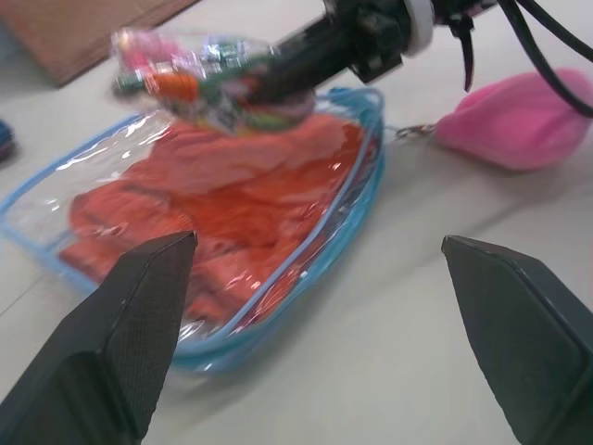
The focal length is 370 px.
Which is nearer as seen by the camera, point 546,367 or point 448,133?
point 546,367

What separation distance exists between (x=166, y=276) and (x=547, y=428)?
0.251ft

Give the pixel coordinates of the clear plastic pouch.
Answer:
[361, 176]

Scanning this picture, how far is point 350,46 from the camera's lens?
8.15 inches

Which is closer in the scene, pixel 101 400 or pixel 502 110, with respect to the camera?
pixel 101 400

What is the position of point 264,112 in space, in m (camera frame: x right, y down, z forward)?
(-0.019, -0.067, 0.219)

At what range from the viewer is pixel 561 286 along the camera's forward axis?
6.7cm

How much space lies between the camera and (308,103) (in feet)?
0.747

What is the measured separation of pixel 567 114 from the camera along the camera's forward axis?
0.748 ft

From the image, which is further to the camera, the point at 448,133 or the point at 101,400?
the point at 448,133

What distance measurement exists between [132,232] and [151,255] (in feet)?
0.577

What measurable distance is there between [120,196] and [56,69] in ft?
1.255

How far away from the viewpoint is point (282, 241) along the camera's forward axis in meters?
0.221

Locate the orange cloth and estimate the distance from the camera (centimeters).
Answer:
[231, 199], 25.2 centimeters

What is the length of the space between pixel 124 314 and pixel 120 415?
0.018 meters

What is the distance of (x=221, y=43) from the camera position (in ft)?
0.694

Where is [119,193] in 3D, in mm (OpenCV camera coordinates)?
(-125, -21, 258)

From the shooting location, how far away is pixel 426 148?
28.1cm

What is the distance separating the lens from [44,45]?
48.2cm
